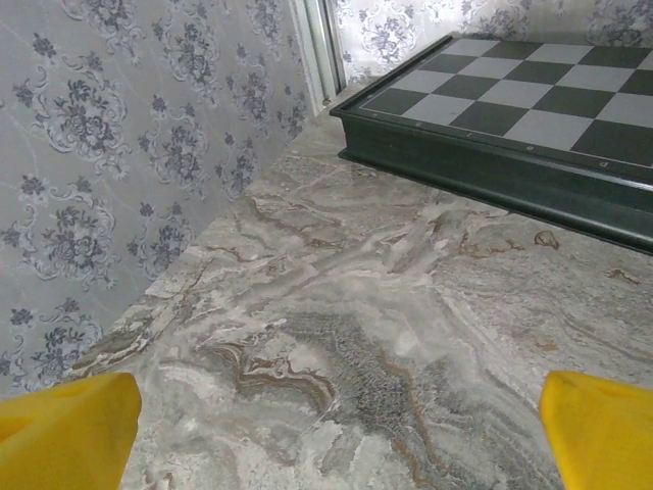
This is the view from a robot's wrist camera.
Would you say the black-and-grey checkered board at column 576, row 99 is left or right of the gripper?
right
How far must the end effector move forward until its tips are level with the black-and-grey checkered board at column 576, row 99? Give it in cm.
about 21.8 centimeters
In the gripper frame, how far must I translate up or down so I'm aligned with the black-and-grey checkered board at column 576, row 99? Give it in cm.
4.5 centimeters up
